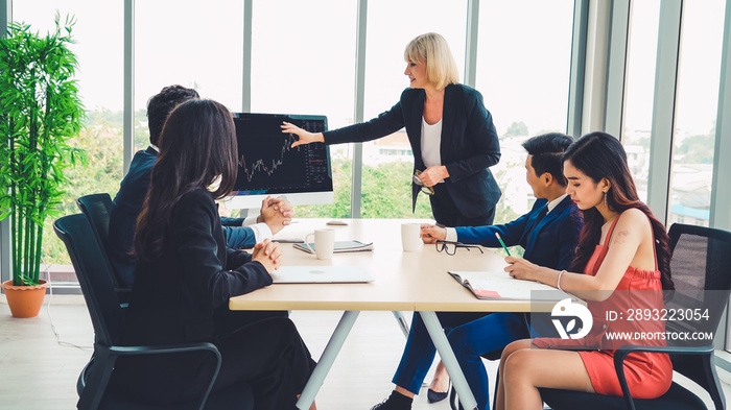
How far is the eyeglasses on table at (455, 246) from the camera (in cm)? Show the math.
Endpoints: (434, 246), (484, 252)
True size: about 19.3 cm
Size in pixels = sqrt((484 - 434)^2 + (252 - 246)^2) = 50 px
Focal length: about 600 px
Depth = focal length * true size / size in pixels = 600 * 19.3 / 50 = 231.6 cm
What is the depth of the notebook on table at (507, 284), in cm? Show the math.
Endpoints: (448, 272), (569, 297)
True size: about 34.6 cm
Size in pixels = sqrt((569 - 448)^2 + (297 - 272)^2) = 124 px
Depth = focal length * true size / size in pixels = 600 * 34.6 / 124 = 167.4 cm
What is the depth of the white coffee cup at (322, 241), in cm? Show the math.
Endpoints: (323, 227), (323, 260)
True size: about 11.2 cm
Size in pixels = 260 - 227 = 33 px
Depth = focal length * true size / size in pixels = 600 * 11.2 / 33 = 203.6 cm
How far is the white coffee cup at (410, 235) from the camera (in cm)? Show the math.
Endpoints: (411, 222), (411, 252)
True size: about 11.2 cm
Size in pixels = 252 - 222 = 30 px
Depth = focal length * true size / size in pixels = 600 * 11.2 / 30 = 224.0 cm
